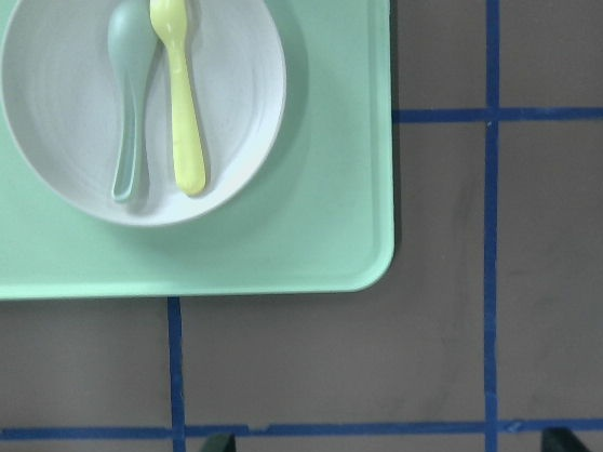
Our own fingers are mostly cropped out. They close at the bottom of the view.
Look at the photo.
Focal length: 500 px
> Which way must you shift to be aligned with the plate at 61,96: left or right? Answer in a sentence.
Relative to the gripper, the plate at 61,96 is on the left.
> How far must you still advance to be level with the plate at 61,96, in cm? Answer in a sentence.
The approach-axis offset between the TCP and the plate at 61,96 is 22.1 cm.
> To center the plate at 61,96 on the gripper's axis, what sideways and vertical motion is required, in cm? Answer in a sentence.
To line the gripper up with the plate at 61,96 in its own frame, it should move 22.4 cm to the left and 15.6 cm up.
